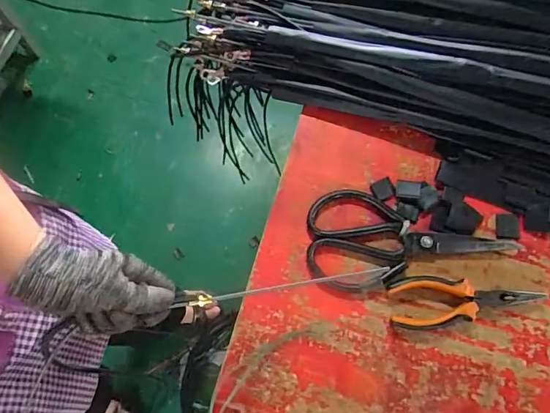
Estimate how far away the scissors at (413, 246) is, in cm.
47.0
